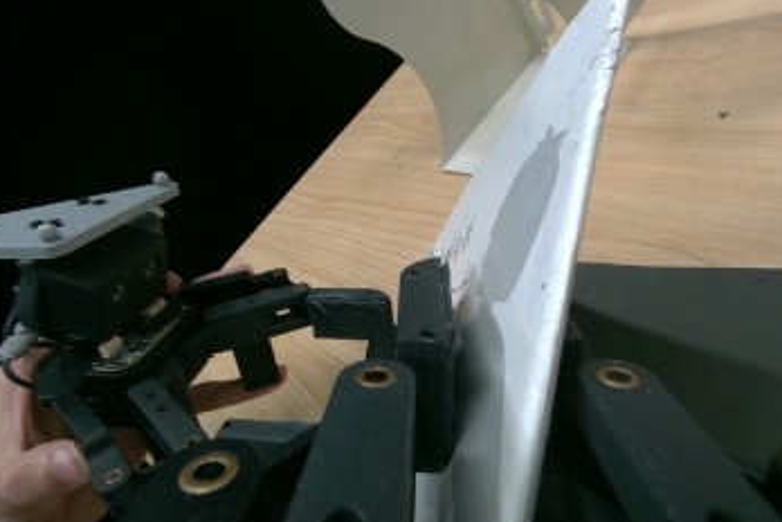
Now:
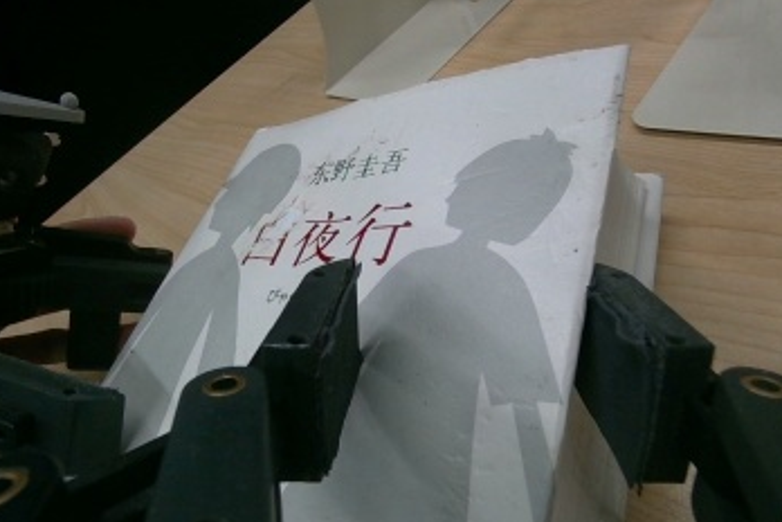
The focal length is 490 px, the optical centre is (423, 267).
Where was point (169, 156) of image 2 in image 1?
[296, 235]
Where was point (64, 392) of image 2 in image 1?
moved
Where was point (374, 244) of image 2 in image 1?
hidden
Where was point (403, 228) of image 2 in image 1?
hidden
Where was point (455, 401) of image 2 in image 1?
out of view
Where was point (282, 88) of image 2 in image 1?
[394, 162]
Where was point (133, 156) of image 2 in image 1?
[261, 235]
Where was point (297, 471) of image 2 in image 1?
on the gripper
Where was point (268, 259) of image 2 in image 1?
hidden
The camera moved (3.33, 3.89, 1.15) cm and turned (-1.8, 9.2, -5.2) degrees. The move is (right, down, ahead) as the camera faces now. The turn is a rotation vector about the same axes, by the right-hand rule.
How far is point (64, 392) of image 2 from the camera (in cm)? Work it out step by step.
Match in image 1: it moved, so can't triangulate
Depth by eye ≈ 10.3 cm
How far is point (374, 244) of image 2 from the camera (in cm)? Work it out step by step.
Match in image 1: hidden, so can't triangulate
Depth by eye ≈ 11.1 cm
